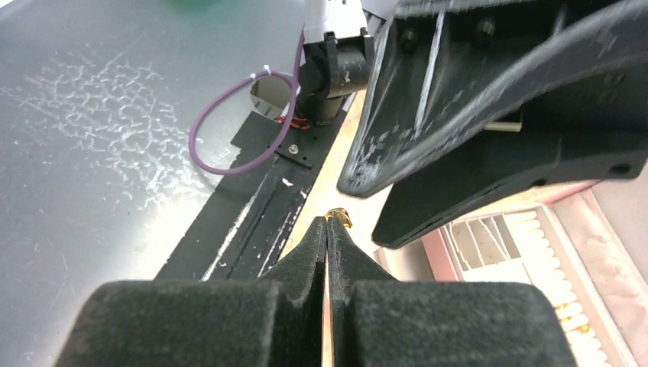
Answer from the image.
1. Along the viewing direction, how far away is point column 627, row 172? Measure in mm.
146
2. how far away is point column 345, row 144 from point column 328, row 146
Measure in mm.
31
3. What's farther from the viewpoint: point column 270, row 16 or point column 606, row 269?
point column 270, row 16
